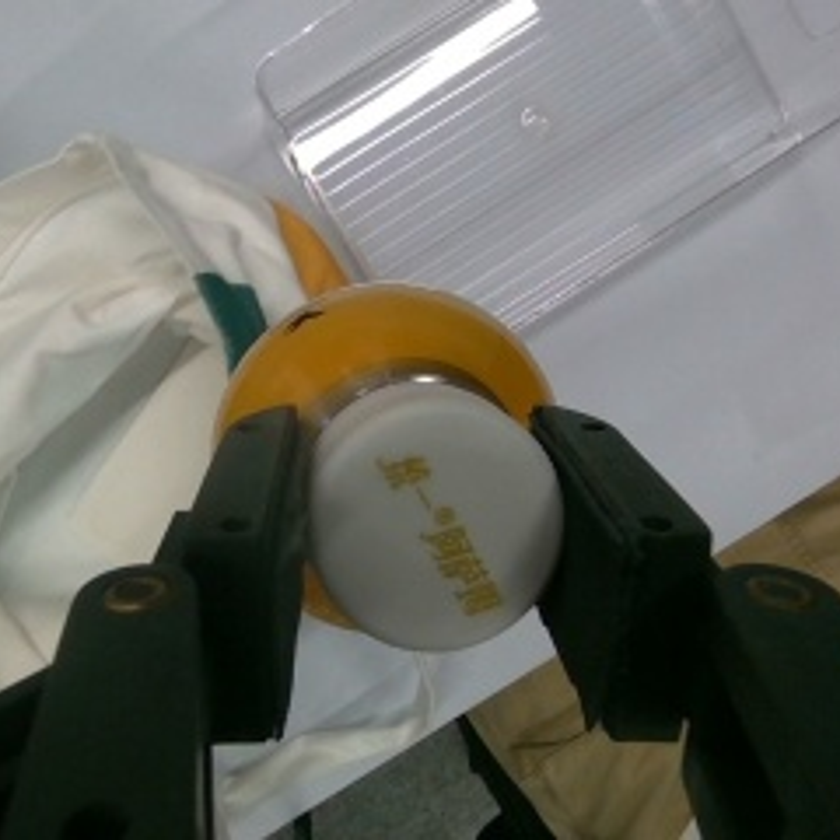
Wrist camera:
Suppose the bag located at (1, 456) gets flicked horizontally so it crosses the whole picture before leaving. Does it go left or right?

right

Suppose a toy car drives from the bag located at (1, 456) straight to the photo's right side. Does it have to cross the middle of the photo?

yes

